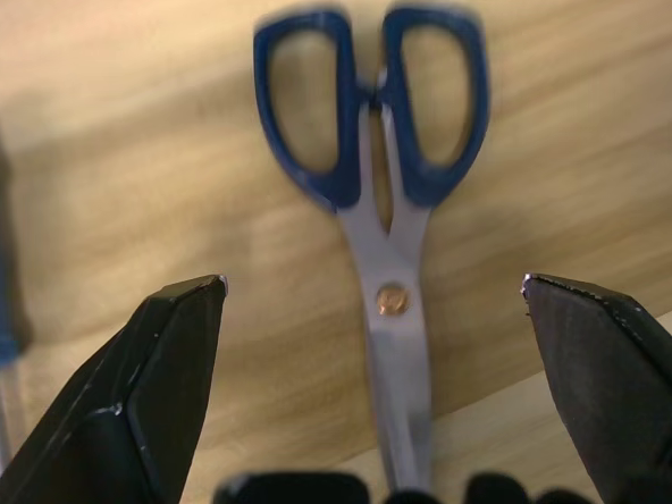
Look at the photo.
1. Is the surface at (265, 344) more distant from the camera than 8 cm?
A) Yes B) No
A
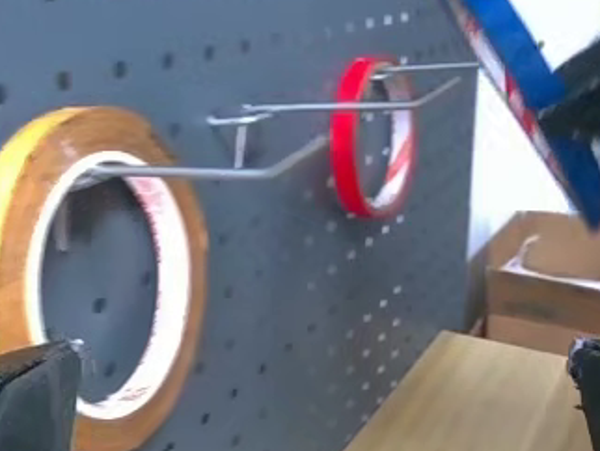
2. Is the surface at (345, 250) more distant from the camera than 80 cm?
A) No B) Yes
A
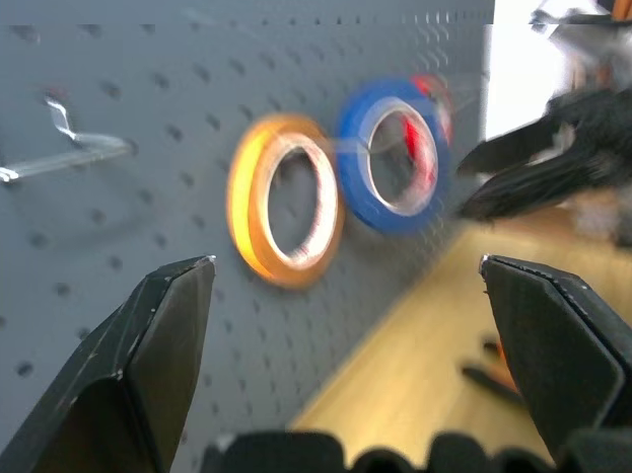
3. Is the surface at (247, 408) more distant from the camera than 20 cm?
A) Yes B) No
A
